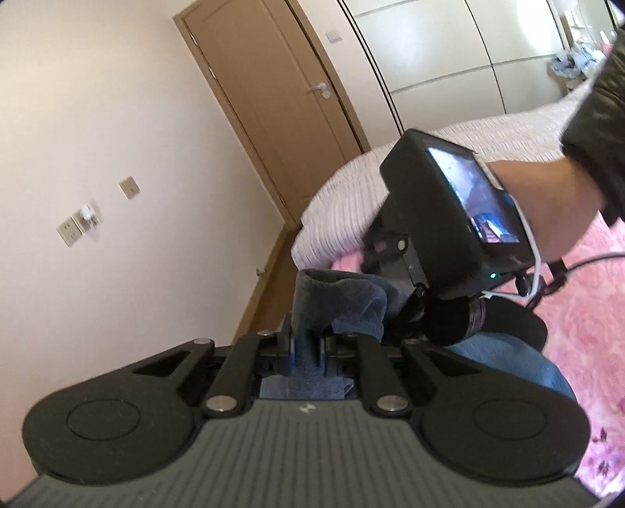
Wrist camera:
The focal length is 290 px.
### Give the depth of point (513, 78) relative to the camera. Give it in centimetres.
148

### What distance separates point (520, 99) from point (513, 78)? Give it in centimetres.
18

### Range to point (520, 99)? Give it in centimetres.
156

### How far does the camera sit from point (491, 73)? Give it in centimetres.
155

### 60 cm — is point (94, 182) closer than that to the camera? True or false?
False

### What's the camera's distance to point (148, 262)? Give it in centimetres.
114

